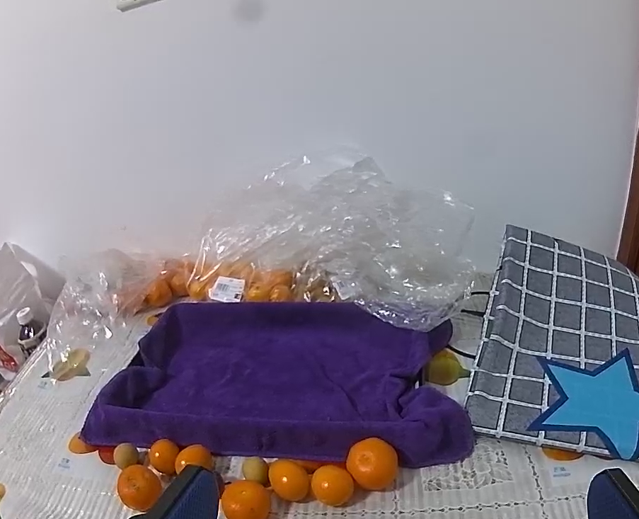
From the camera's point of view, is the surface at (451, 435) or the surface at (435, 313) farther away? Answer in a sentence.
The farther one is the surface at (435, 313).
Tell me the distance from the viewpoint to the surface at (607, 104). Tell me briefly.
Depth: 0.548 m.
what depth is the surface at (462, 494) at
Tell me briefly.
Somewhere near 0.302 m.
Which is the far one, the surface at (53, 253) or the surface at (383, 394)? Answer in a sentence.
The surface at (53, 253) is the farther one.
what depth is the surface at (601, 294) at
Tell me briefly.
Maybe 0.461 m.
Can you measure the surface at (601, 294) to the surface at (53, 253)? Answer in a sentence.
They're about 0.965 m apart.
